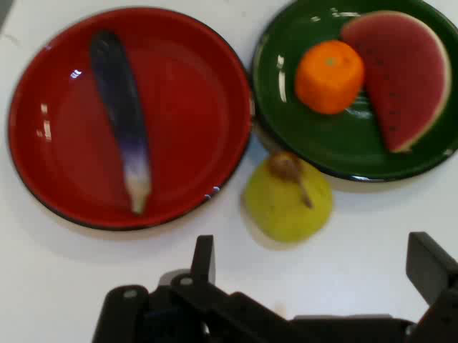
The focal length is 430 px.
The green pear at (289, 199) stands 91 mm high.
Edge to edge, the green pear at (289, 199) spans 73 mm.
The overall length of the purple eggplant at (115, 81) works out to 180 mm.
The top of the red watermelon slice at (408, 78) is 65 mm above the table.
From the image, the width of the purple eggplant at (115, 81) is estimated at 32 mm.
